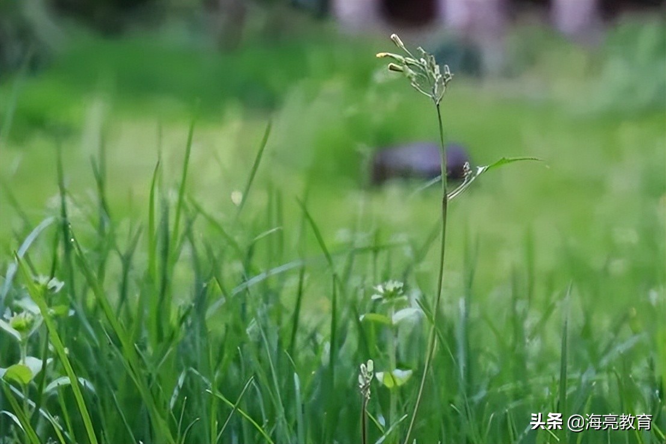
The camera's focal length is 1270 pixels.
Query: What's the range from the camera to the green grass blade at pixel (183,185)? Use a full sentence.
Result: The green grass blade at pixel (183,185) sits 16.1 in from the camera.
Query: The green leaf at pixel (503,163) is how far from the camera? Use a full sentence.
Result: The depth of the green leaf at pixel (503,163) is 13.7 in.
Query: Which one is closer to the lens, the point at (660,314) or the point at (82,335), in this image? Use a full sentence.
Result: Comparing the point at (660,314) and the point at (82,335), the smaller distance from the camera belongs to the point at (82,335).
